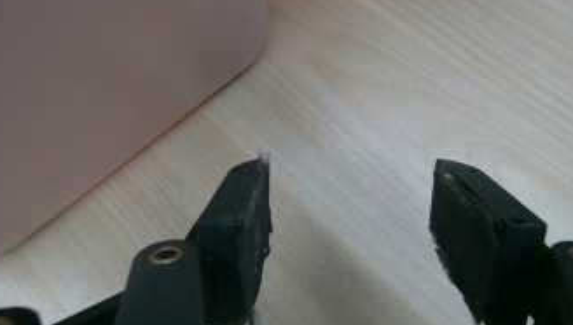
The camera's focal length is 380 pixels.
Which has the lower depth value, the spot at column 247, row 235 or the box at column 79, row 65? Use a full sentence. Looking at the spot at column 247, row 235 and the box at column 79, row 65, the camera sits closer to the spot at column 247, row 235.
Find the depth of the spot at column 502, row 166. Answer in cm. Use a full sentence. From where the picture was taken, the spot at column 502, row 166 is about 15.2 cm away.
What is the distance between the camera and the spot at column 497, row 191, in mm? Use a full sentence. Looking through the camera, the spot at column 497, row 191 is about 77 mm away.
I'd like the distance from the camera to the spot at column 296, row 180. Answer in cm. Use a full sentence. In camera coordinates, the spot at column 296, row 180 has a depth of 15.1 cm.
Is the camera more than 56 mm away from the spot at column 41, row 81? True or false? True.
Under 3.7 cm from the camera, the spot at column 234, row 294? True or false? False.
